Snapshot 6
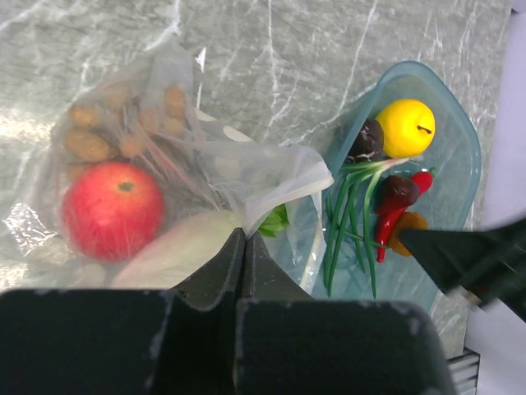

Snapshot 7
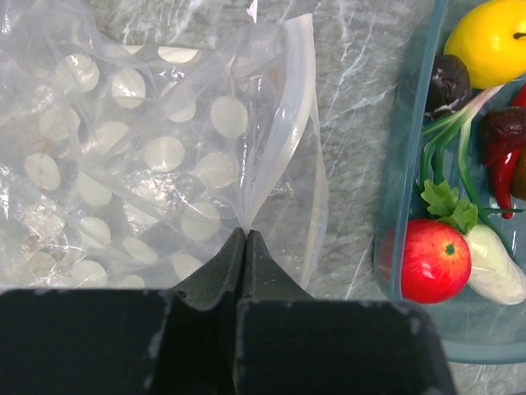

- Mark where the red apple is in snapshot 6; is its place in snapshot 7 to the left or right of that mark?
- Right.
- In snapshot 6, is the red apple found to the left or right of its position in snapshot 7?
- Left.
